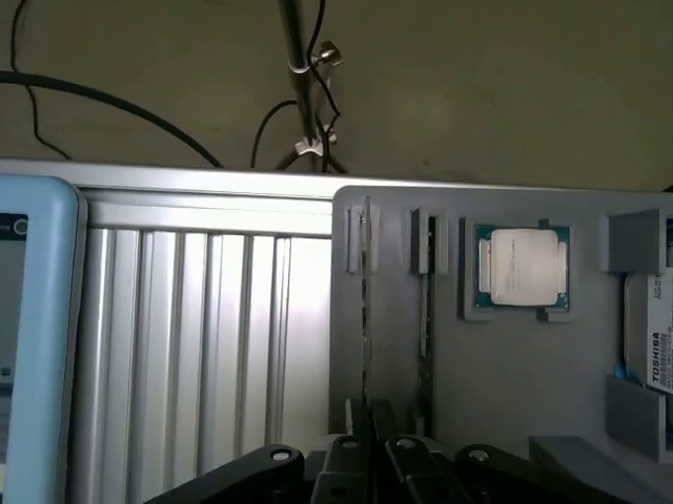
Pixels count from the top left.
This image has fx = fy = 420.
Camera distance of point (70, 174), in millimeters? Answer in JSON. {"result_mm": 239}
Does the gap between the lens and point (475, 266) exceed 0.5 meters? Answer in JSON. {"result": false}
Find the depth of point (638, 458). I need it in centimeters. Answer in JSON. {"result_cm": 24.0}
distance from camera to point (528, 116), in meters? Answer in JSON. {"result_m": 1.120}
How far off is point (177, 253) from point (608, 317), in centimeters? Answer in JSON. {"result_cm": 25.7}
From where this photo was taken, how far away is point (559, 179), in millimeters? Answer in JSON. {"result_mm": 1116}
